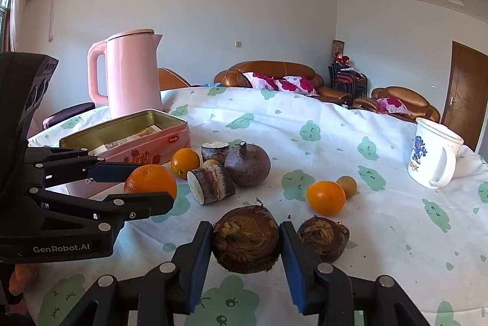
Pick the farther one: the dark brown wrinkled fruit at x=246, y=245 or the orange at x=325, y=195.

The orange.

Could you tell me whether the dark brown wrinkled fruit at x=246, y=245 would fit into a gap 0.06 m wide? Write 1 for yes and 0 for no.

1

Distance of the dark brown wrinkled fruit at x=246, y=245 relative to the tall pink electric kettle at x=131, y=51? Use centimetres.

~46 cm.

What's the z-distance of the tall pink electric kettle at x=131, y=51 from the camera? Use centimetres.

~36 cm.

